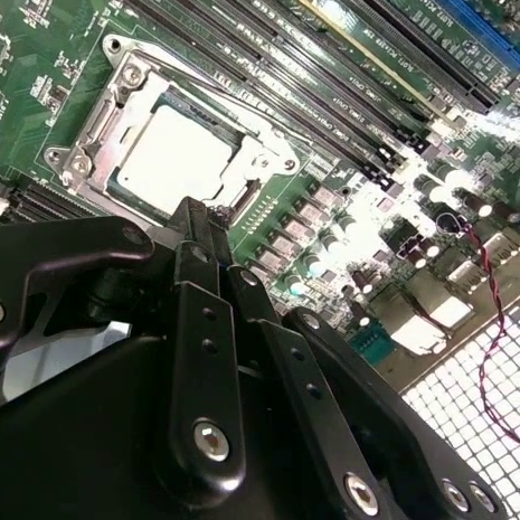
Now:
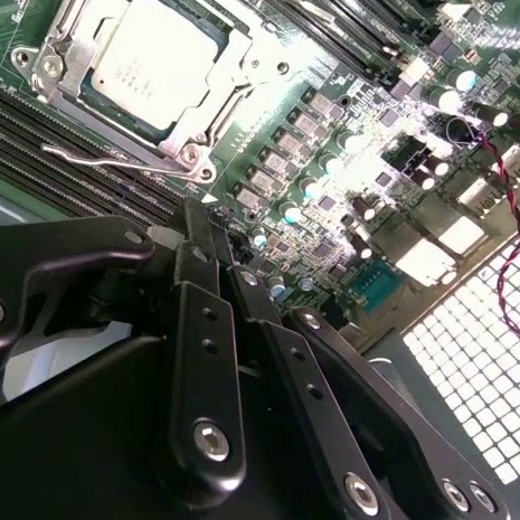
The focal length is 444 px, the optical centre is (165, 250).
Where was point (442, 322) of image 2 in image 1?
[433, 390]
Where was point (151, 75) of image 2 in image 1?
[171, 173]
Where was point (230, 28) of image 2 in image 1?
[243, 134]
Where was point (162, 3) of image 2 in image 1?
[182, 115]
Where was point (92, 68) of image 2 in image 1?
[118, 167]
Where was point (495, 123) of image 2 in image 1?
[481, 214]
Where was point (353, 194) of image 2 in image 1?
[353, 266]
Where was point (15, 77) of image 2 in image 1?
[46, 171]
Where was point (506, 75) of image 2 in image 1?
[490, 169]
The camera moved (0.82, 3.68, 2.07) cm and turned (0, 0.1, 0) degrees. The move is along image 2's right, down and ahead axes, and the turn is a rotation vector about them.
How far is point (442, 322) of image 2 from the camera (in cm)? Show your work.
In image 1: (433, 390)
Lens distortion: small
Without the rotation = (433, 390) rotated by (0, -0.1, 0) degrees = (432, 390)
Disparity in y = 390 - 322 = 68 px
Pixels from centre = 390 - 250 = 140 px
Depth = (focal length * move down - pixels from centre * move ahead) / disparity = (444 * 3.68 - 140 * 2.07) / 68 = (1633.92 - 289.8) / 68 = 1344.12 / 68 = 19.8 cm
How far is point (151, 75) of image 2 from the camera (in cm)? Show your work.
In image 1: (171, 173)
Lens distortion: small
Without the rotation = (171, 173) rotated by (0, -0.1, 0) degrees = (170, 173)
Disparity in y = 173 - 75 = 98 px
Pixels from centre = 173 - 250 = -77 px
Depth = (focal length * move down - pixels from centre * move ahead) / disparity = (444 * 3.68 - (-77) * 2.07) / 98 = (1633.92 - (-159.39)) / 98 = 1793.31 / 98 = 18.3 cm
